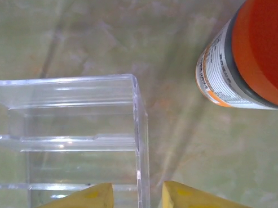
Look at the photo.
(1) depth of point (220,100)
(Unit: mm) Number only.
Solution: 145
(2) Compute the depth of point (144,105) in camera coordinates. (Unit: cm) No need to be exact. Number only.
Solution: 18
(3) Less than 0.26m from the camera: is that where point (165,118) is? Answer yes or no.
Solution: Yes
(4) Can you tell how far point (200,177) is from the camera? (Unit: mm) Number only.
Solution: 177
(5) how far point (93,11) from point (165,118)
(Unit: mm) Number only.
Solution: 109
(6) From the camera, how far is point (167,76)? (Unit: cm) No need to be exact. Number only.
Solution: 18
